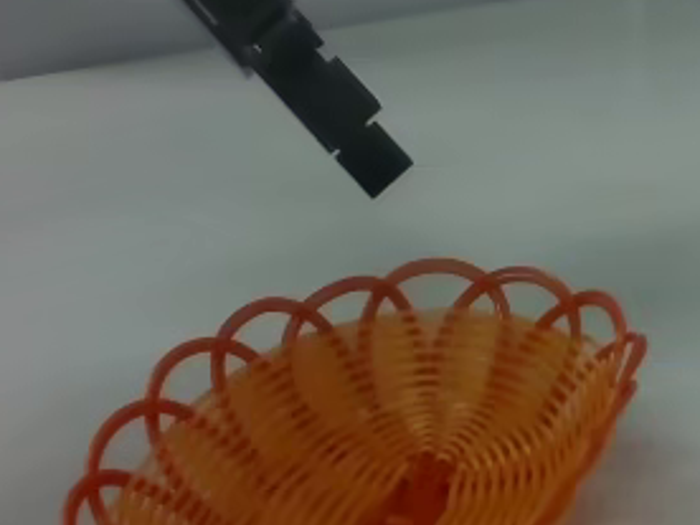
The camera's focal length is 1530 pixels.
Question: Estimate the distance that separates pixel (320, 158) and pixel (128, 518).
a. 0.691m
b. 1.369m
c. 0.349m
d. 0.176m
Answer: c.

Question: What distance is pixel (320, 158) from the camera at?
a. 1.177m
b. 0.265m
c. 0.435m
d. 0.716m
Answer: d.

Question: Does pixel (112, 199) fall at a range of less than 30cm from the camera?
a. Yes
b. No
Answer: b.

